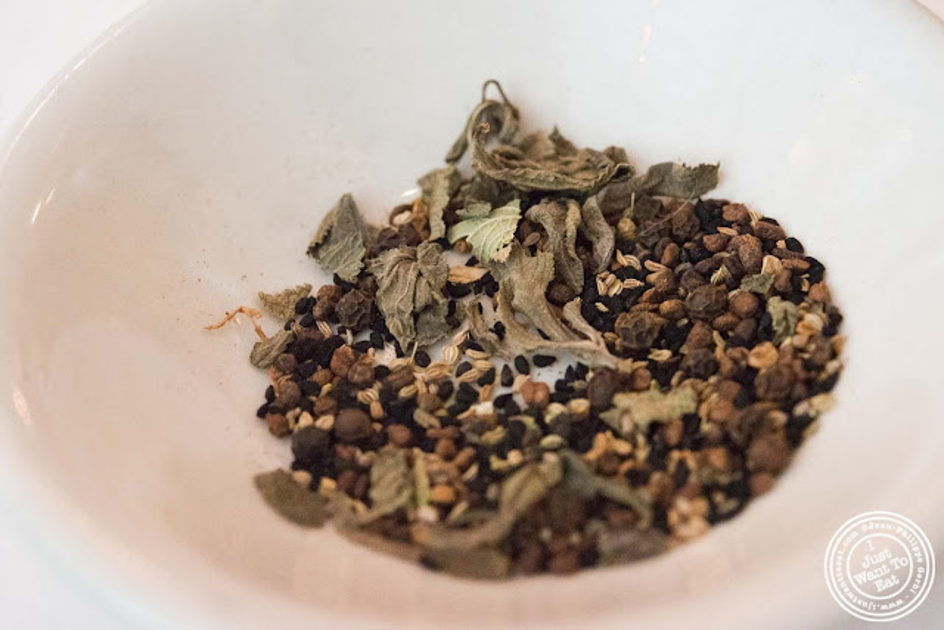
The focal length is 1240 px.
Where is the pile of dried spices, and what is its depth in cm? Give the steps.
Pixel: (515, 307)
Endpoints: (258, 409), (838, 316)
Size in pixels = √((838 − 258)² + (409 − 316)²) = 587 px
Real size ≈ 8.8 cm
Depth = focal length × real size ÷ size in pixels = 1240 × 8.8 ÷ 587 = 18.6 cm
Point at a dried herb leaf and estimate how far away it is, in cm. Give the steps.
Pixel: (545, 168)
Endpoints: (472, 155), (612, 176)
Size in pixels = √((612 − 472)² + (176 − 155)²) = 142 px
Real size ≈ 2.4 cm
Depth = focal length × real size ÷ size in pixels = 1240 × 2.4 ÷ 142 = 21.0 cm
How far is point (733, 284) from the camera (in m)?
0.193
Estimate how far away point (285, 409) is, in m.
0.186
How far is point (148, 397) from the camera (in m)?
0.175
